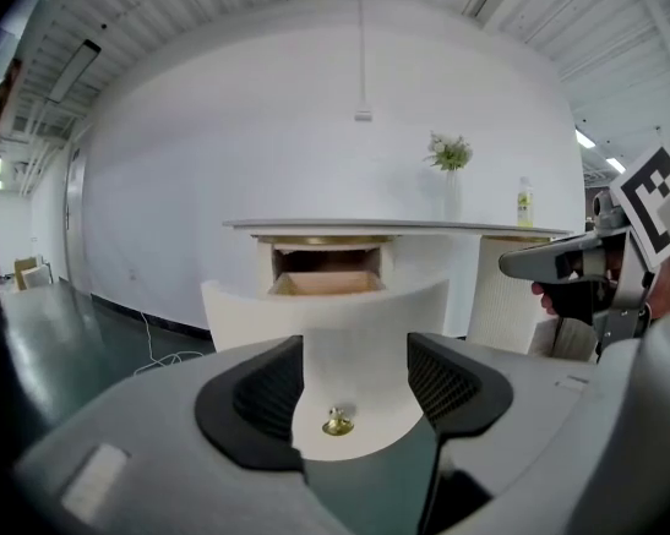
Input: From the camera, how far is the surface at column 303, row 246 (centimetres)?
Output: 37.8 centimetres
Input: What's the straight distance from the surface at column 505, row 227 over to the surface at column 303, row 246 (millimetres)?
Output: 497 millimetres
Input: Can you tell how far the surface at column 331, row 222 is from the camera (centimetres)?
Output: 27.3 centimetres
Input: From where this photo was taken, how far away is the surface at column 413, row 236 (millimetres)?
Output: 844 millimetres
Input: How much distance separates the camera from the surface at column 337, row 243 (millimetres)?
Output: 365 millimetres
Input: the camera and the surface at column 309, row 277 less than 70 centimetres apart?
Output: yep
